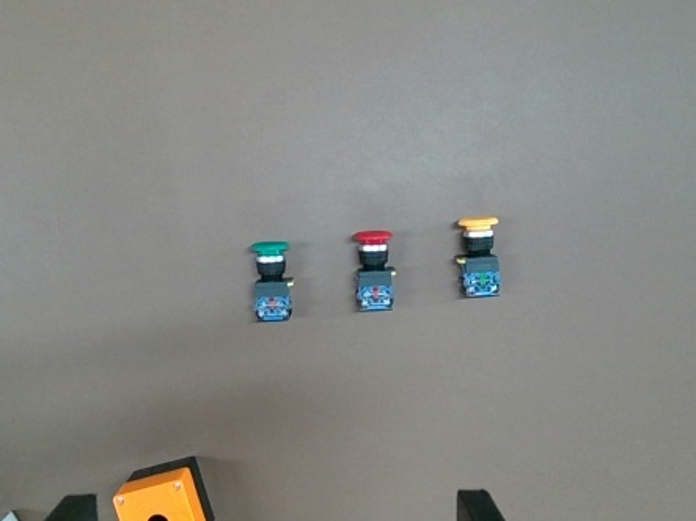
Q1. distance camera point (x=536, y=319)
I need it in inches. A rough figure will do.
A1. Approx. 25 inches

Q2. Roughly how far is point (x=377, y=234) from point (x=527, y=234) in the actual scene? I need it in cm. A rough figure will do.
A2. Approx. 16 centimeters

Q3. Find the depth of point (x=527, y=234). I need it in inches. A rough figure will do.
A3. Approx. 25 inches

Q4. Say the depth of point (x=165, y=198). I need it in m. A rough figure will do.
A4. Approx. 0.61 meters

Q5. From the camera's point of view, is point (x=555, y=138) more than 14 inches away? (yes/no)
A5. Yes

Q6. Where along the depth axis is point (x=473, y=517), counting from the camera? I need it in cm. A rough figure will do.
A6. Approx. 14 centimeters

